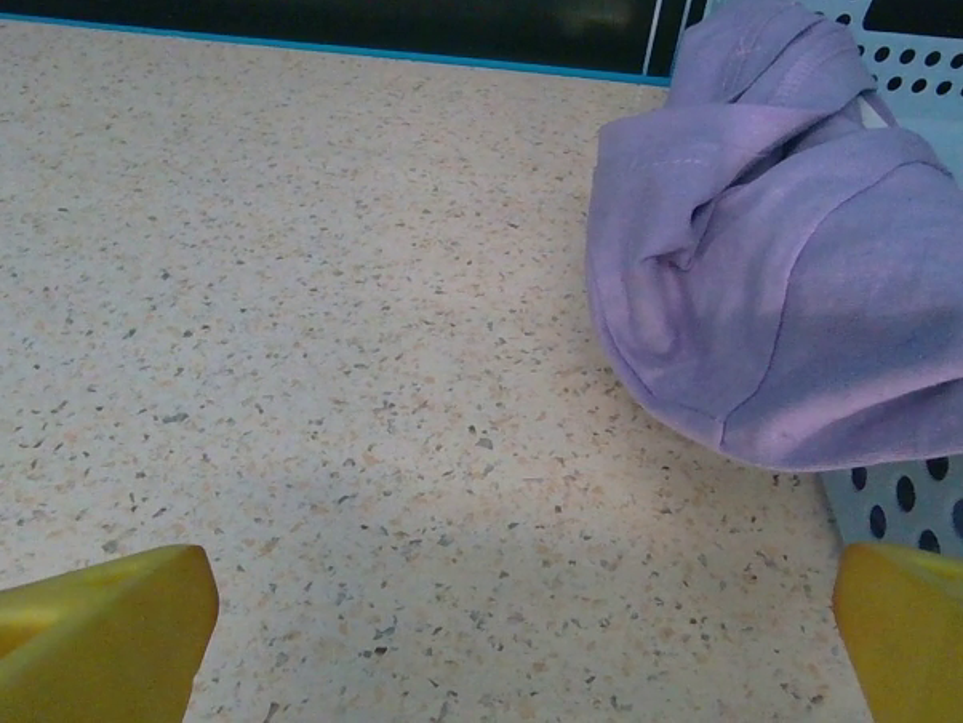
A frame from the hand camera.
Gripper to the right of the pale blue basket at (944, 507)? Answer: No
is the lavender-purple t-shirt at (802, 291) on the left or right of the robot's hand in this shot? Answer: Right
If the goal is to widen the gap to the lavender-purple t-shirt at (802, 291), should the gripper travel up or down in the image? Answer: Down
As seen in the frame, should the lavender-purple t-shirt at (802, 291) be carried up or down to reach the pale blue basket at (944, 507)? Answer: Down
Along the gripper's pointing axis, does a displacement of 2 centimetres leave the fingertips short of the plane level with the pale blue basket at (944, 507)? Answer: Yes
